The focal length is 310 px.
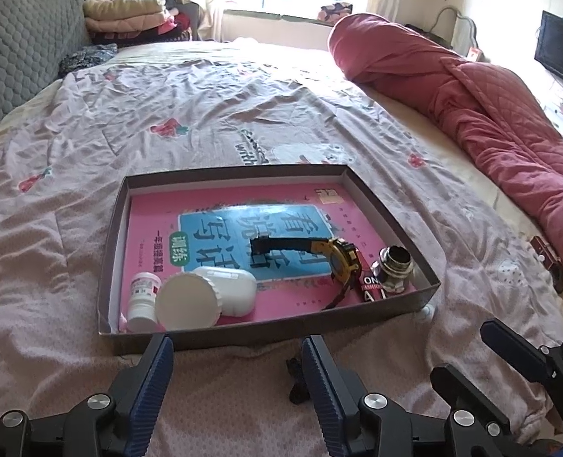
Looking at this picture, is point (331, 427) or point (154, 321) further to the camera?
point (154, 321)

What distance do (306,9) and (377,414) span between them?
3.350 meters

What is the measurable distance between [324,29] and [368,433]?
10.678ft

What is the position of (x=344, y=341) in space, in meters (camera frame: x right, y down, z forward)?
(0.057, 0.096, 0.252)

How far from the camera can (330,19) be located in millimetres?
2499

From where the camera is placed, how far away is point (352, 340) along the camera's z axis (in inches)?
9.95

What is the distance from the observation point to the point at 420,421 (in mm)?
70

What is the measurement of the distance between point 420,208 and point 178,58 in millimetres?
1140

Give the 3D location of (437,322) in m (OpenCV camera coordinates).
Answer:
(0.152, 0.085, 0.259)

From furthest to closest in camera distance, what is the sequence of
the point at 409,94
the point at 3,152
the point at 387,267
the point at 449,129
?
1. the point at 409,94
2. the point at 449,129
3. the point at 3,152
4. the point at 387,267

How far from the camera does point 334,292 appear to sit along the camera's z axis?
0.283 meters

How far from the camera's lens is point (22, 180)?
35.3cm

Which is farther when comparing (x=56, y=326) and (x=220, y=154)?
(x=220, y=154)

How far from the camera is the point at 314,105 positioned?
697 millimetres

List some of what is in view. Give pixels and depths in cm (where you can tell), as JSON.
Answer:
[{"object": "glass bottle", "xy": [395, 264]}, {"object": "pink book", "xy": [226, 200], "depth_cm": 37.3}, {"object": "white jar", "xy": [188, 302], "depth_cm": 21.5}, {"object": "small white pill bottle", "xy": [143, 294], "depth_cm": 21.7}, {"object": "white case", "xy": [233, 287], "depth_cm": 24.5}, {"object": "rolled red quilt", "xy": [520, 130]}]

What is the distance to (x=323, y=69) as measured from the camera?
1129 mm

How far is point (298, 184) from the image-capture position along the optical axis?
16.60 inches

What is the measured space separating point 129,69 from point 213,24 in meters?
1.874
